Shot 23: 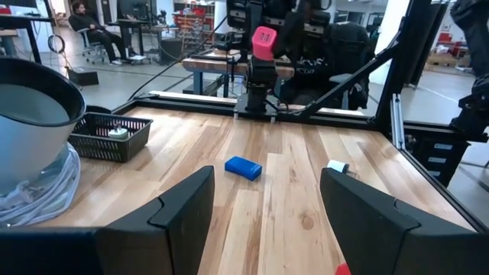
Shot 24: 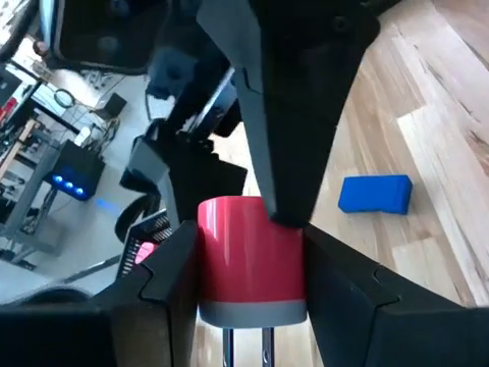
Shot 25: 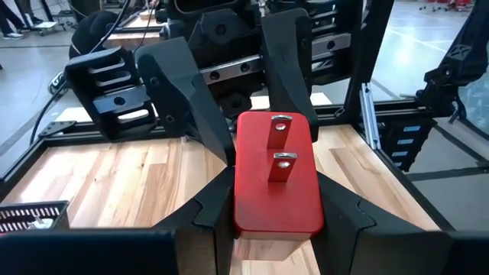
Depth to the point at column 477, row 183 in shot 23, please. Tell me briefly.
The depth is 206 cm.
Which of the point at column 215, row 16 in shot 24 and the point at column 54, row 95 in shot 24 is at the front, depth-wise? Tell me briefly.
The point at column 215, row 16 in shot 24 is closer.
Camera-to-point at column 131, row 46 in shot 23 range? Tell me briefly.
Maybe 474 cm.
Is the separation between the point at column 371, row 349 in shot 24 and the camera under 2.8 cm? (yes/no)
No.
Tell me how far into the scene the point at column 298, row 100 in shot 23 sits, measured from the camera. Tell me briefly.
I'd say 176 cm.
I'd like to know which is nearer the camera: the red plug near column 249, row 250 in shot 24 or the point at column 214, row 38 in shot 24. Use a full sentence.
The red plug near column 249, row 250 in shot 24 is nearer.
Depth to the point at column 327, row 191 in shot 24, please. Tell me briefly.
The depth is 38 cm.
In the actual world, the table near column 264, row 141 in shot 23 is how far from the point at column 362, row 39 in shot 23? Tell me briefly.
My estimate is 141 cm.
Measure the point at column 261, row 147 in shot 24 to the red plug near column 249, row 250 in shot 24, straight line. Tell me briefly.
Estimated: 3 cm.
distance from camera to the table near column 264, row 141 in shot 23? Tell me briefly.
Roughly 59 cm.
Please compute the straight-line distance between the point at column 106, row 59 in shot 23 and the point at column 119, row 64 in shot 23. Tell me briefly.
It's about 28 cm.
